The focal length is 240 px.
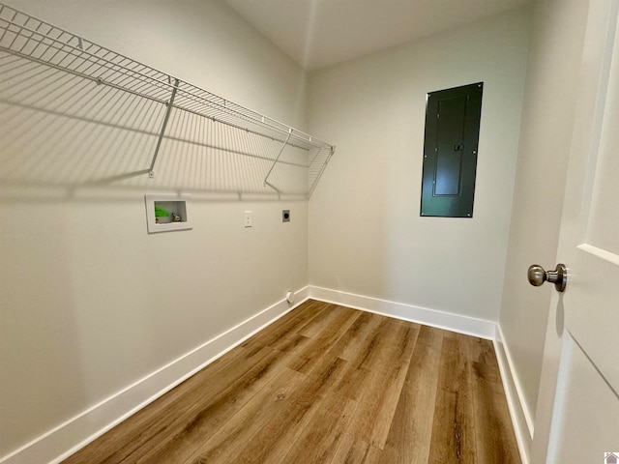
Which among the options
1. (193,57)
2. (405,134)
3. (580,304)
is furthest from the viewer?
(405,134)

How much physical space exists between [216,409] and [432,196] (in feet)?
6.77

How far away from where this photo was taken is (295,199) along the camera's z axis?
2404 mm

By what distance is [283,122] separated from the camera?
2176 mm

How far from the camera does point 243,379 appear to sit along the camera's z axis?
1.49 m

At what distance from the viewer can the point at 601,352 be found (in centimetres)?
41

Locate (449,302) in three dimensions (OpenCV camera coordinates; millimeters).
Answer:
(1164, 584, 2014)

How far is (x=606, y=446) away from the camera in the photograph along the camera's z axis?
380 mm

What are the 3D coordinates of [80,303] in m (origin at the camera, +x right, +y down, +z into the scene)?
(-1.00, 0.31, 1.06)

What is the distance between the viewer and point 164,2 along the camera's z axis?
4.14 feet

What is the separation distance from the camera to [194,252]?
4.96 ft

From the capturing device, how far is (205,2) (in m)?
1.46

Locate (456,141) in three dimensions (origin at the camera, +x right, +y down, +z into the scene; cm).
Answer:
(113, -70, 186)

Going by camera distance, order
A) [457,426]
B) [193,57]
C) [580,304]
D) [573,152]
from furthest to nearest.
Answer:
[193,57] → [457,426] → [573,152] → [580,304]

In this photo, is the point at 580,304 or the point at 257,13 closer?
the point at 580,304

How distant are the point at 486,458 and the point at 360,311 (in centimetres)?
140

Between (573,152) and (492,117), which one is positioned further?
(492,117)

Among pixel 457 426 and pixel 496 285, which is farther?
pixel 496 285

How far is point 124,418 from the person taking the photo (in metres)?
1.22

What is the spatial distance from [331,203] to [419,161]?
0.88 meters

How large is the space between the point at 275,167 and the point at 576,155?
1865 mm

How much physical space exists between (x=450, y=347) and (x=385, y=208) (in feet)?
3.93

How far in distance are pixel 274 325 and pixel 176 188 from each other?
1368mm
